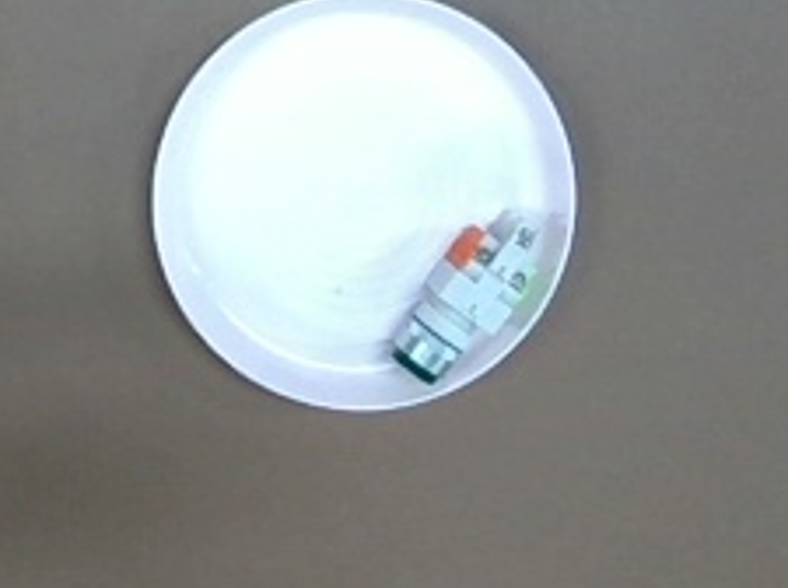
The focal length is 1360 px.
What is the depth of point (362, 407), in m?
0.603
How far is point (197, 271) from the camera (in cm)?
60.3
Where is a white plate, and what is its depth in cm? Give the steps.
Location: (358, 124)
Edges: (155, 199), (572, 199)
Size in the image = 572 − 155 = 417 px
Physical size ≈ 18.4 cm
Distance = focal length × physical size / size in the image = 1360 × 18.4 / 417 = 60.0 cm
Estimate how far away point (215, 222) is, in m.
0.605
